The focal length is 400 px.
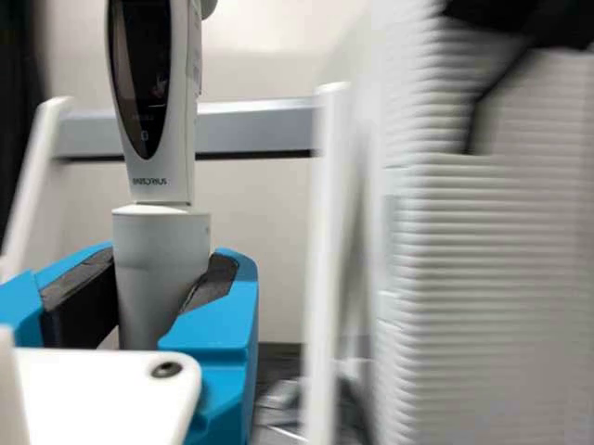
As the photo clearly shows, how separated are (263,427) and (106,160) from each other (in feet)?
0.898

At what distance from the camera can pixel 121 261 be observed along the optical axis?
109 mm

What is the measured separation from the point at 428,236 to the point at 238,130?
7.29 inches

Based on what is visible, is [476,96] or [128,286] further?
[476,96]

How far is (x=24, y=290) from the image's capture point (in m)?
0.092

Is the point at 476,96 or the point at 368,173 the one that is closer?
the point at 476,96

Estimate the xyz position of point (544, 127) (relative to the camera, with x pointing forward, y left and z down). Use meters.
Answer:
(0.259, -0.156, -0.061)

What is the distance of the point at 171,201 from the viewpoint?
4.48 inches

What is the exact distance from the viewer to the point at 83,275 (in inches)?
4.14

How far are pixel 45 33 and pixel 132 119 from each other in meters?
1.282

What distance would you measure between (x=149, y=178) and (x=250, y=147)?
23.9cm

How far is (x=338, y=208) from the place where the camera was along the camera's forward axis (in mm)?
318

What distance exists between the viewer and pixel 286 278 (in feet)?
3.158

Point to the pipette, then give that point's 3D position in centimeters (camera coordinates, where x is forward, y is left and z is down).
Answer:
[156,176], at (11.2, 3.9, -1.3)

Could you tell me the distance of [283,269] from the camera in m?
0.964

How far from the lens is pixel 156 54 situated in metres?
0.105

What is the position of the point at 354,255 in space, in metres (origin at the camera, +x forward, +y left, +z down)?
(0.368, -0.052, 0.029)

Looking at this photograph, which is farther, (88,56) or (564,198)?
(88,56)
